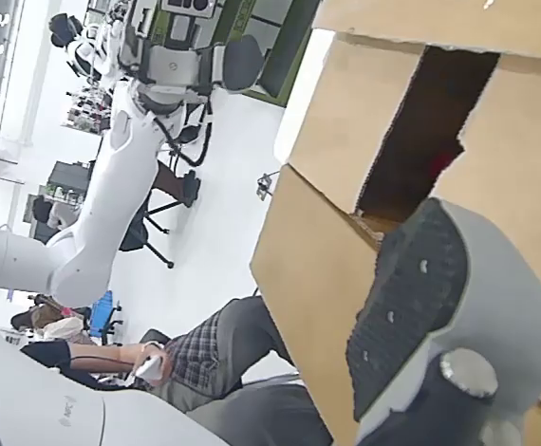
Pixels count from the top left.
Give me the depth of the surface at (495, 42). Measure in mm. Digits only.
226

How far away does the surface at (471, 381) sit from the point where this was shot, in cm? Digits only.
7.6

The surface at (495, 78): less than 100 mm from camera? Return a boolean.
false

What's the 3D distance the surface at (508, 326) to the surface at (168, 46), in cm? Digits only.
48.2

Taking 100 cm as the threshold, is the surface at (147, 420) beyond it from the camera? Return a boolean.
false

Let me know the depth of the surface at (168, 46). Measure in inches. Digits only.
19.2

